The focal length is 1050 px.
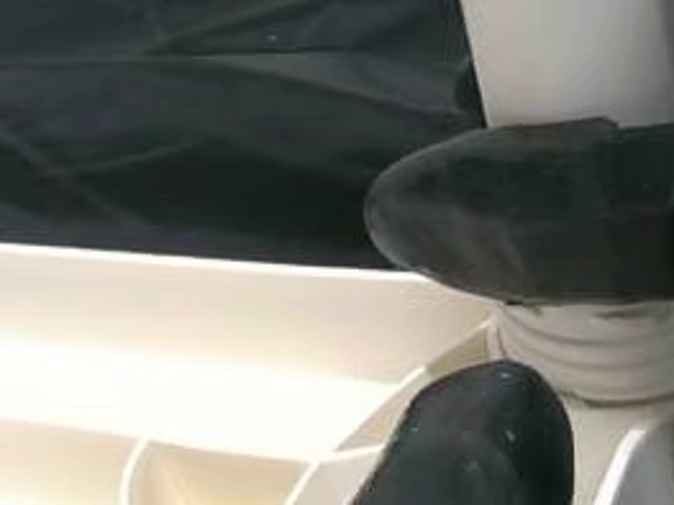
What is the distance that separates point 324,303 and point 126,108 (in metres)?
0.178

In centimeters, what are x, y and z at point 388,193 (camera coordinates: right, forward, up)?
(0.8, 15.9, 0.9)

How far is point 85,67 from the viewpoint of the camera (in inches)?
15.94

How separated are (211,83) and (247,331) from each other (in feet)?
0.508

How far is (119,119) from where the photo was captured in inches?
14.55

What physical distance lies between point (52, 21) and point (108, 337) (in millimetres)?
249

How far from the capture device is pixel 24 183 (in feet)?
1.195

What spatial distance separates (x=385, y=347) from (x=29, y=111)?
0.732ft

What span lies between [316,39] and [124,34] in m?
0.083

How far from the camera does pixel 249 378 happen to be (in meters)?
0.232

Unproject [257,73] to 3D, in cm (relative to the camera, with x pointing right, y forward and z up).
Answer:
(-2.5, 36.5, 5.9)

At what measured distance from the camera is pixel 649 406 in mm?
160

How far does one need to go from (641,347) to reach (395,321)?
2.58 inches

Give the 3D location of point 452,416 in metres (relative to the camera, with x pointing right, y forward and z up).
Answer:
(0.009, 0.083, -0.013)

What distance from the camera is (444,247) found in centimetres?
15.1

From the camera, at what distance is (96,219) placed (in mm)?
344

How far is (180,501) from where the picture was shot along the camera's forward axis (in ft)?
0.696

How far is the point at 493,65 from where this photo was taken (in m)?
0.152
